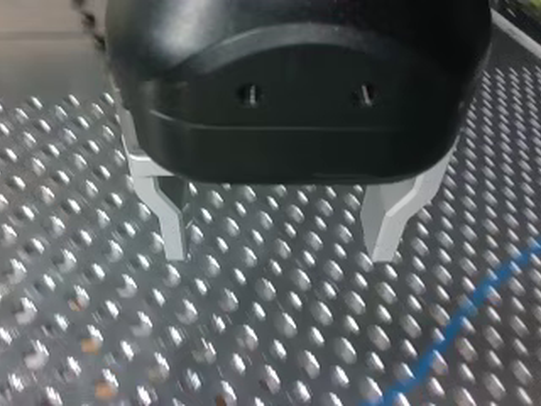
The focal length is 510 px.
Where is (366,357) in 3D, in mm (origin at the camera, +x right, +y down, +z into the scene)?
(42, 68, 227)

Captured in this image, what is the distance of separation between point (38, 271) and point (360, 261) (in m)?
0.154

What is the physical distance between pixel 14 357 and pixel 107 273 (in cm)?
5.0

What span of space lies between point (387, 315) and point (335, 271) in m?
0.032

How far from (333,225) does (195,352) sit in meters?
0.110

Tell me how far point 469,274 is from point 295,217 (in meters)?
0.100

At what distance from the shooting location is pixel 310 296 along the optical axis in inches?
9.47

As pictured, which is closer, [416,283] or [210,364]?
[210,364]

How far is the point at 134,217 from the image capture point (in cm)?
24.3

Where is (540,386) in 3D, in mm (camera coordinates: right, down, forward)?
(126, 86, 245)

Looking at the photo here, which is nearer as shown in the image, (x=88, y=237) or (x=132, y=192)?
(x=88, y=237)

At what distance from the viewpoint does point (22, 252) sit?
0.211 meters

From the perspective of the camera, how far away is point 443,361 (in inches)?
9.38

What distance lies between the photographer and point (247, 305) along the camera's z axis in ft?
0.745

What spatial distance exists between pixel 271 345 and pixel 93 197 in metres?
0.110

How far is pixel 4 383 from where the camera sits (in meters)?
0.174

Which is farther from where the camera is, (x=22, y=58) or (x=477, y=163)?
(x=477, y=163)

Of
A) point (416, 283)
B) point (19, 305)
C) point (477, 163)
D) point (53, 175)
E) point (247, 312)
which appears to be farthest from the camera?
point (477, 163)

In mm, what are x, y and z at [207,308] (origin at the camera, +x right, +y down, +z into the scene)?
(-27, 46, 219)

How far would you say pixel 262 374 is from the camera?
8.12 inches

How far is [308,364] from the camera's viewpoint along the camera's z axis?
0.707ft

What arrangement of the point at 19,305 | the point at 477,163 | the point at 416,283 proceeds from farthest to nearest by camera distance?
the point at 477,163 > the point at 416,283 > the point at 19,305

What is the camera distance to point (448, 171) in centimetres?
34.7
